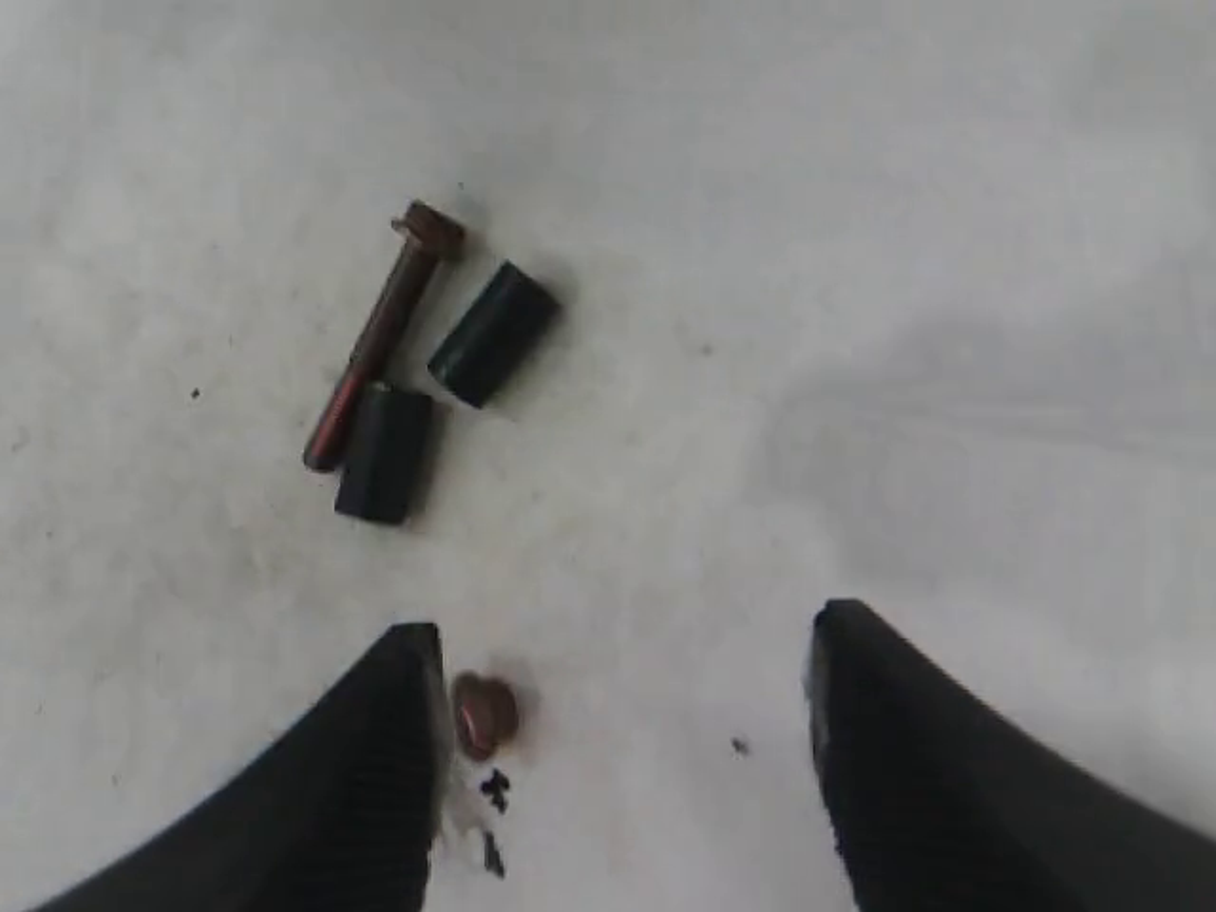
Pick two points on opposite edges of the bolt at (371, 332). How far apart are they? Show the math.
True size ≈ 7.1 cm
Opposite edges: (304, 452), (438, 214)
Apparent size = sqrt((438 - 304)^2 + (452 - 214)^2) = 273 px
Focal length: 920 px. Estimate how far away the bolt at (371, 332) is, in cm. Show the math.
Depth = focal length * true size / apparent size = 920 * 7.1 / 273 = 23.9 cm
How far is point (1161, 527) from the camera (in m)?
0.199
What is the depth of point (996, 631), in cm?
20.3
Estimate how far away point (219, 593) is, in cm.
24.4
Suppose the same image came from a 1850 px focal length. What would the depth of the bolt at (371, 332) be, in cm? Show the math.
Depth = focal length * true size / apparent size = 1850 * 7.1 / 273 = 48.1 cm
